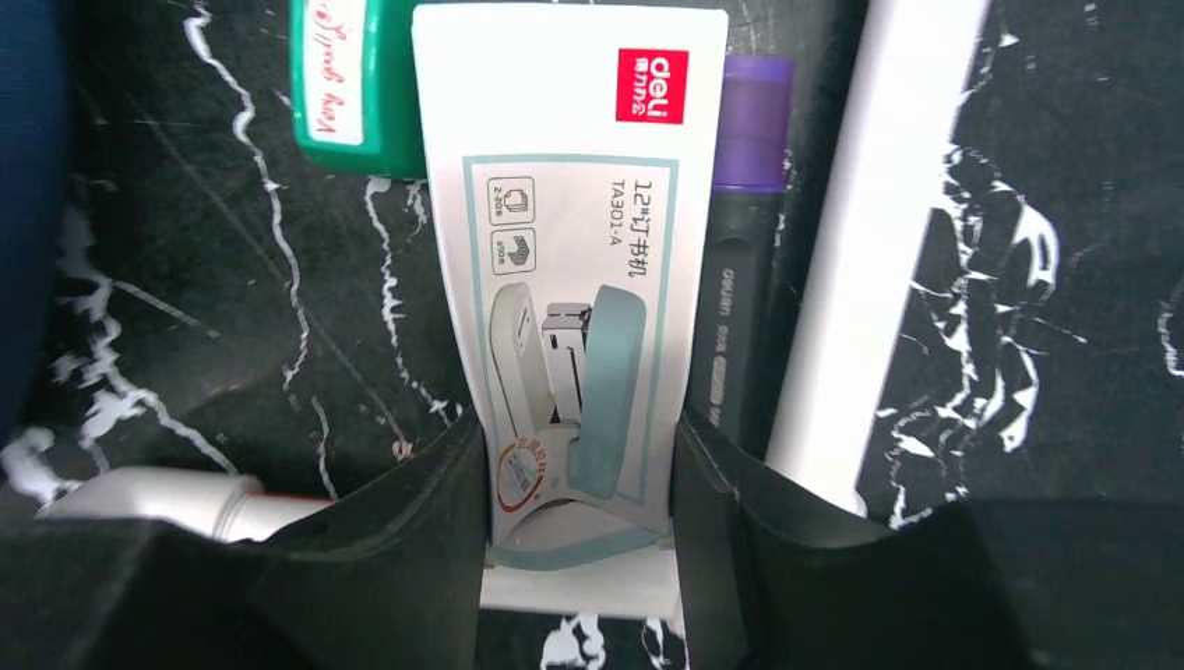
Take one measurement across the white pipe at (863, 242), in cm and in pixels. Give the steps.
Real span ≈ 2.5 cm
Edge pixels: (819, 231), (919, 256)
Span in pixels = √((919 - 819)² + (256 - 231)²) = 103 px
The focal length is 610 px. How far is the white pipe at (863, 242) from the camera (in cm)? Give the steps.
Depth = focal length × real span / span in pixels = 610 × 2.5 / 103 = 14.8 cm
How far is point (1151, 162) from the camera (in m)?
0.173
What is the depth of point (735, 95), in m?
0.148
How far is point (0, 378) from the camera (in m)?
0.145
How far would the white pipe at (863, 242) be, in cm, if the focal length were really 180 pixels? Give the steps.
Depth = focal length × real span / span in pixels = 180 × 2.5 / 103 = 4.4 cm
